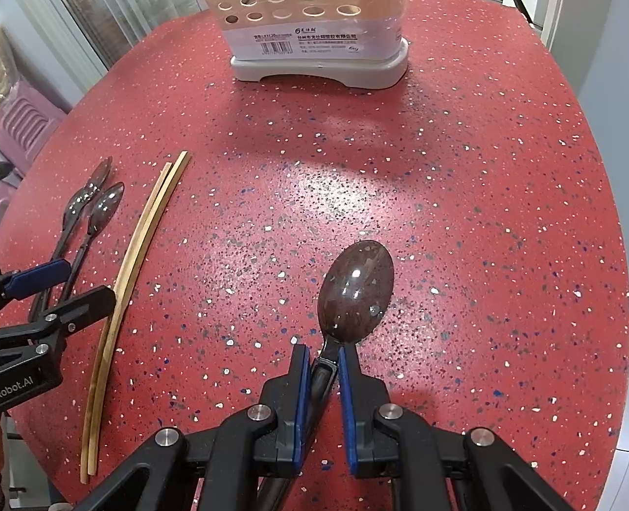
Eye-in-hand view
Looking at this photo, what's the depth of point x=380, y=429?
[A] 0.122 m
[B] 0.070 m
B

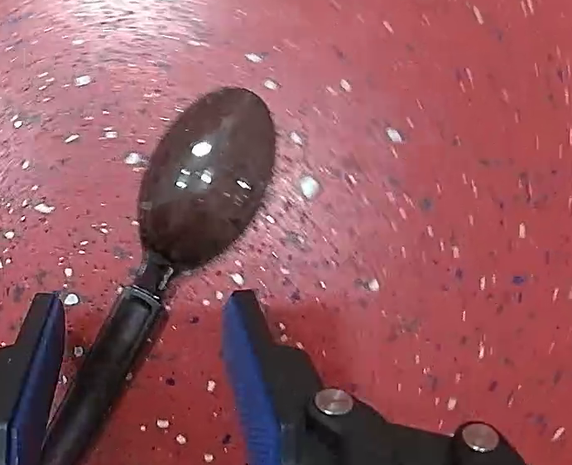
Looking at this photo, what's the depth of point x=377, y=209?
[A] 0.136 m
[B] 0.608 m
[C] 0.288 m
A

